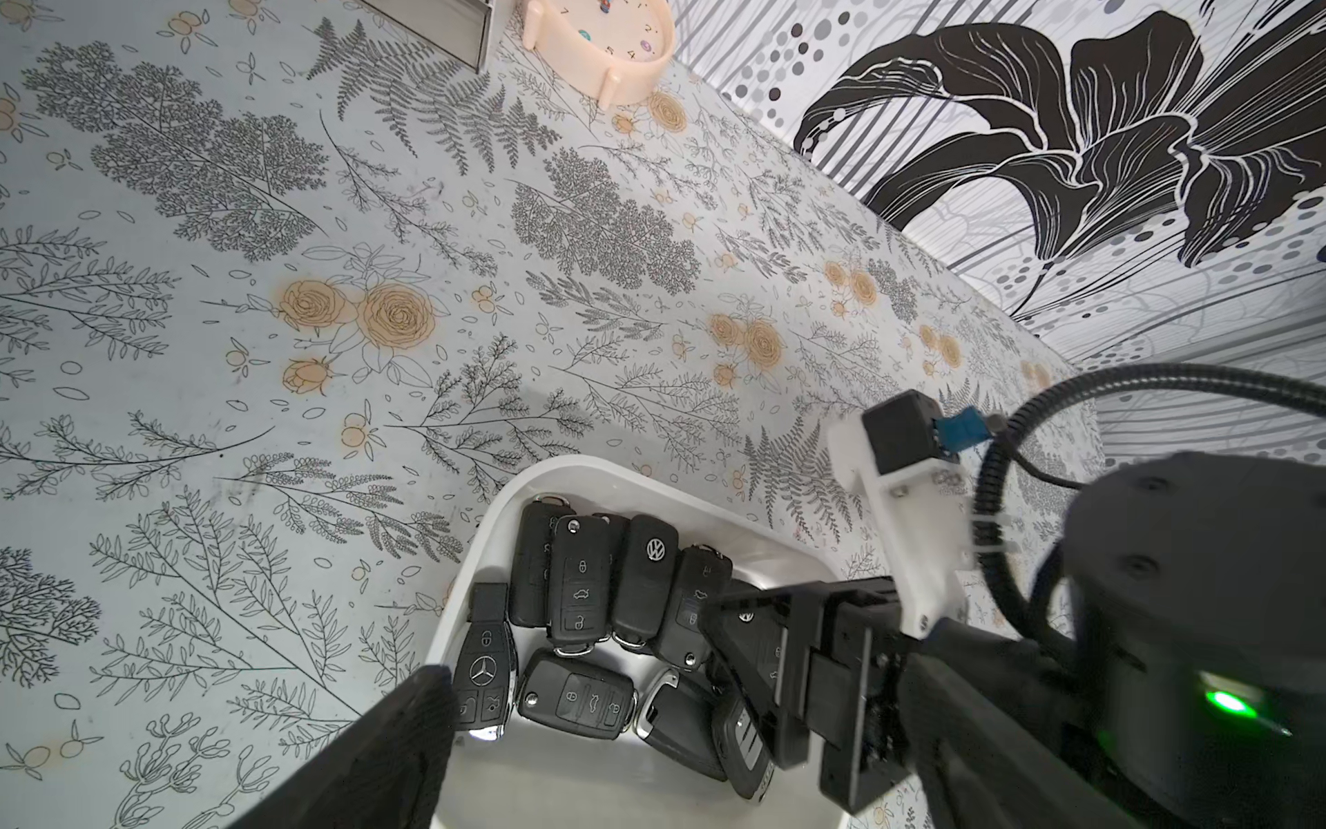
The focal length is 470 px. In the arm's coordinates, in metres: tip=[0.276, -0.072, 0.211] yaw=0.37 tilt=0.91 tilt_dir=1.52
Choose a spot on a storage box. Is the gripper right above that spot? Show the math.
Storage box: at (545, 778)
Where the gripper would land: (508, 626)
Error right in the image ≈ 0.031 m
Error up in the image ≈ -0.075 m
Image right, in the arm's axes = (cos(yaw), sin(yaw)) = (cos(0.37), sin(0.37)) = (0.932, 0.362)
Image up, in the arm's axes = (-sin(yaw), cos(yaw)) = (-0.362, 0.932)
Move = error right · image right + error up · image up = 0.031 · (0.932, 0.362) + (-0.075) · (-0.362, 0.932) = (0.056, -0.059) m
Target = tip + move = (0.276, -0.072) + (0.056, -0.059) = (0.332, -0.131) m
Distance to move = √(0.056² + (-0.059)²) = 0.081 m
Lined up (within 0.02 m)? 0.081 ≥ 0.02, so no
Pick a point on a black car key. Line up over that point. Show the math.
Black car key: at (577, 698)
Where the gripper would land: (508, 626)
Error right in the image ≈ 0.041 m
Error up in the image ≈ -0.036 m
Image right, in the arm's axes = (cos(yaw), sin(yaw)) = (cos(0.37), sin(0.37)) = (0.932, 0.362)
Image up, in the arm's axes = (-sin(yaw), cos(yaw)) = (-0.362, 0.932)
Move = error right · image right + error up · image up = 0.041 · (0.932, 0.362) + (-0.036) · (-0.362, 0.932) = (0.051, -0.019) m
Target = tip + move = (0.276, -0.072) + (0.051, -0.019) = (0.327, -0.091) m
Distance to move = √(0.051² + (-0.019)²) = 0.054 m
Already lined up (within 0.02 m)? 0.054 ≥ 0.02, so no
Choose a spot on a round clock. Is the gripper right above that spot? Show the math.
Round clock: at (605, 44)
Where the gripper would land: (508, 626)
Error right in the image ≈ 0.028 m
Error up in the image ≈ 0.409 m
Image right, in the arm's axes = (cos(yaw), sin(yaw)) = (cos(0.37), sin(0.37)) = (0.932, 0.362)
Image up, in the arm's axes = (-sin(yaw), cos(yaw)) = (-0.362, 0.932)
Move = error right · image right + error up · image up = 0.028 · (0.932, 0.362) + 0.409 · (-0.362, 0.932) = (-0.122, 0.391) m
Target = tip + move = (0.276, -0.072) + (-0.122, 0.391) = (0.154, 0.319) m
Distance to move = √((-0.122)² + 0.391²) = 0.410 m
Lined up (within 0.02 m)? 0.410 ≥ 0.02, so no
